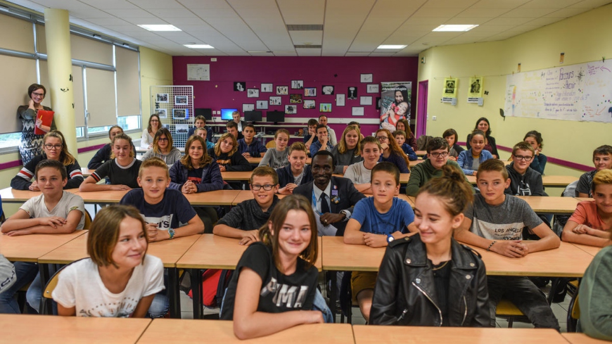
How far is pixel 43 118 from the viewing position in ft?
18.4

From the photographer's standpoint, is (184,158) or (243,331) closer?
(243,331)

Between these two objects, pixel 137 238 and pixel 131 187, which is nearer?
pixel 137 238

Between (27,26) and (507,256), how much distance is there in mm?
6985

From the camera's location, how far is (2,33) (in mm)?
5422

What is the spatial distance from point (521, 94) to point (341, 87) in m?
5.37

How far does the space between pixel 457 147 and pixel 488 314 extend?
5268 mm

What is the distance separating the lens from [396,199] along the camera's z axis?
8.91 ft

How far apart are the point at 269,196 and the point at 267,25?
16.4ft

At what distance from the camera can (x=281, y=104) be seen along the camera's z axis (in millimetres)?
11844

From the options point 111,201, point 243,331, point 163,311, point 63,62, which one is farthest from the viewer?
point 63,62

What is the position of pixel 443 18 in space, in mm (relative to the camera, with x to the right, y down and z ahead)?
(2141, -2382, 6148)

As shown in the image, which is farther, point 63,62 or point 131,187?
point 63,62

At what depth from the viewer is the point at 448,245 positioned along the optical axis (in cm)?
170

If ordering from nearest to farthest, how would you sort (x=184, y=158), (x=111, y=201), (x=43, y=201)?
(x=43, y=201), (x=111, y=201), (x=184, y=158)

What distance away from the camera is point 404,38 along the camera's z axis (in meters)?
8.11

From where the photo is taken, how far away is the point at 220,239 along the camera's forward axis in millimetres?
2572

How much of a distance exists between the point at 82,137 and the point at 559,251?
309 inches

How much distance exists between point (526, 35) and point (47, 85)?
8.31 metres

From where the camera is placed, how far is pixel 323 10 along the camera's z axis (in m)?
5.69

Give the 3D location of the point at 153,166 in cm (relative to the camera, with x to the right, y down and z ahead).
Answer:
(-106, -4, 277)

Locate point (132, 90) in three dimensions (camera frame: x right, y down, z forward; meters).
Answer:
(-4.15, -1.96, 9.47)

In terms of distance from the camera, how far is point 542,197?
379 centimetres
